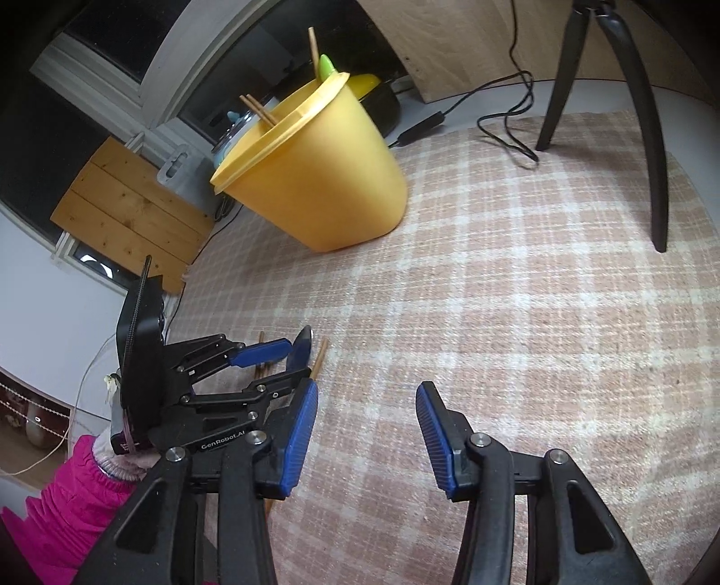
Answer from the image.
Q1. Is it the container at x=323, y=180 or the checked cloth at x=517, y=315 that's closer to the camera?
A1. checked cloth

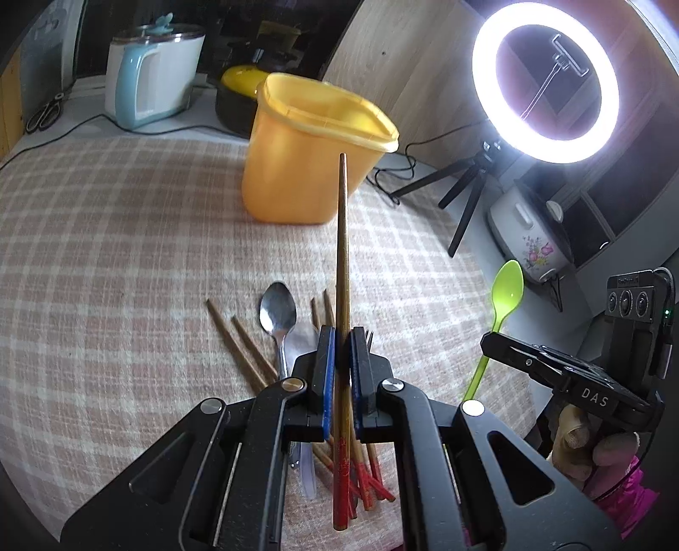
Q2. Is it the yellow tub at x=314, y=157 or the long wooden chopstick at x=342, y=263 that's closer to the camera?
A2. long wooden chopstick

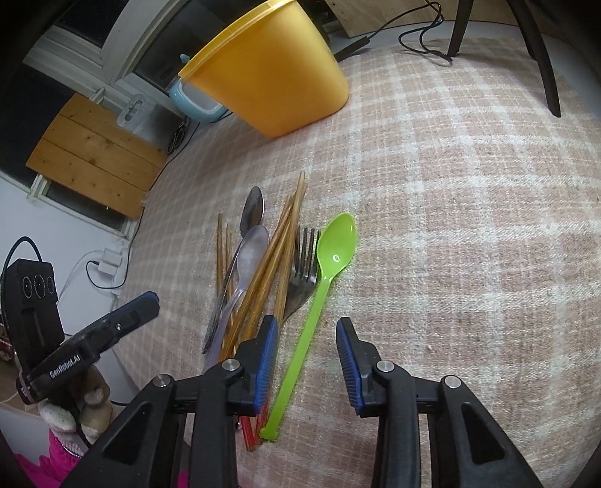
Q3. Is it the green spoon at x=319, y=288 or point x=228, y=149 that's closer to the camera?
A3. green spoon at x=319, y=288

